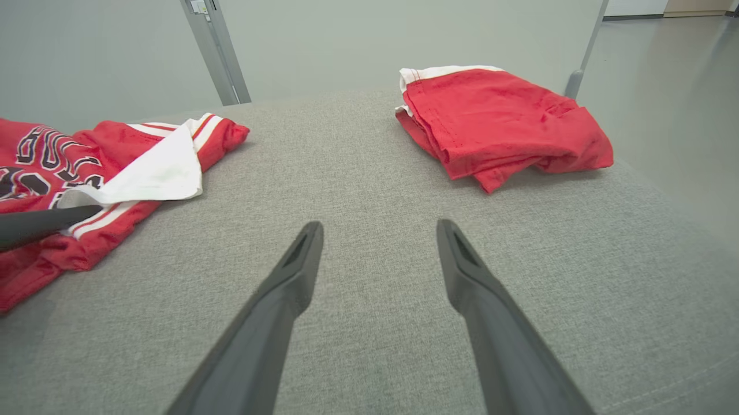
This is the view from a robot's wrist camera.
(1) Does the gap between the lens and the jersey at (86, 166) exceed 40 cm?
A) No
B) Yes
Solution: A
(2) Is the camera closer to the folded garment at (497, 121) than to the spot at (221, 37)?
A) Yes
B) No
Solution: A
(3) I'm trying to tell which is farther from the camera, the spot at (59, 263) or the spot at (331, 137).
A) the spot at (331, 137)
B) the spot at (59, 263)
Solution: A
(4) Work out how far the folded garment at (497, 121) is from the jersey at (86, 166).
A) 12 cm
B) 38 cm
C) 22 cm
Solution: B
(5) The spot at (400, 282) or the spot at (62, 153): which one is farther away from the camera?
A) the spot at (400, 282)
B) the spot at (62, 153)
Solution: B
(6) How far is the spot at (120, 33) from me, looking through this camera?
A) 91 cm
B) 60 cm
Solution: B
(7) Estimate the camera's range to the spot at (95, 397).
A) 15 cm
B) 6 cm
C) 10 cm
Solution: A
(8) How far is the spot at (95, 397) from the spot at (120, 33)?
A) 78 cm
B) 160 cm
Solution: A
